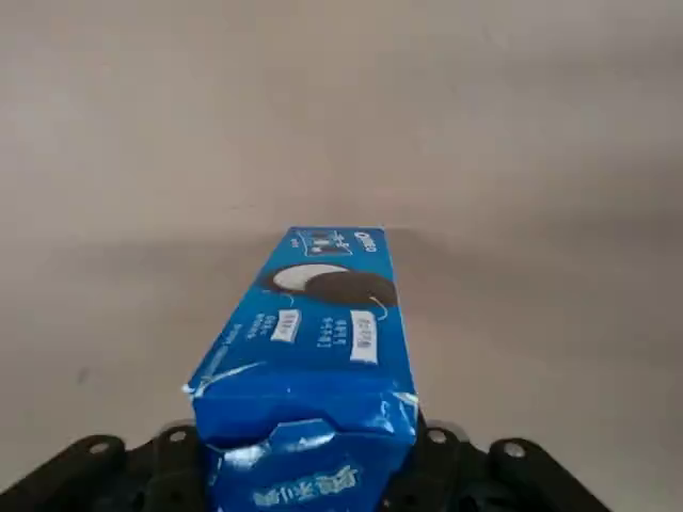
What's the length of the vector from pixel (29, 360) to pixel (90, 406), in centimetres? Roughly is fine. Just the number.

6

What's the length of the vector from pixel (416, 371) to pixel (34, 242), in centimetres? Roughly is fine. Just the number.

31

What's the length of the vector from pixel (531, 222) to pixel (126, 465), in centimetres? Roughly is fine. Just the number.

28

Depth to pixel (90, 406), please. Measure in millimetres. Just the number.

345

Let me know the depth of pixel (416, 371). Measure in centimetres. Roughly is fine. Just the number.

33

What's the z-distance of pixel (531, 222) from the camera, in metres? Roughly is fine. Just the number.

0.30

